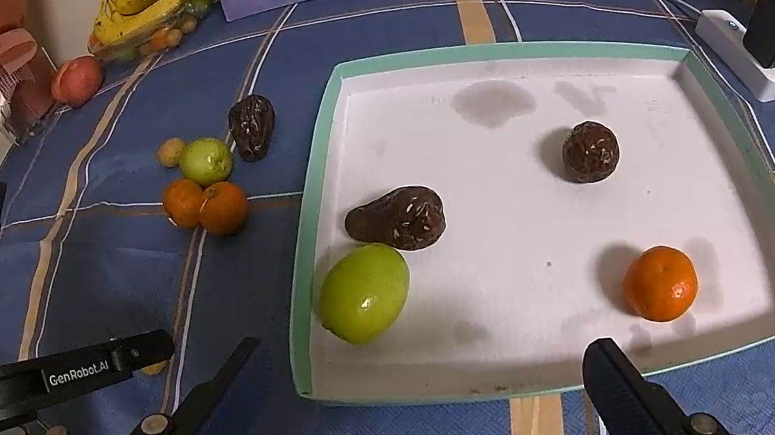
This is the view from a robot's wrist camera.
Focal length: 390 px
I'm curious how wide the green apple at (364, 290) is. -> 3.8 centimeters
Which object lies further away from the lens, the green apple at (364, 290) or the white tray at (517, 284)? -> the white tray
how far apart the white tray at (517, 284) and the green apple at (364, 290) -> 8.0 centimeters
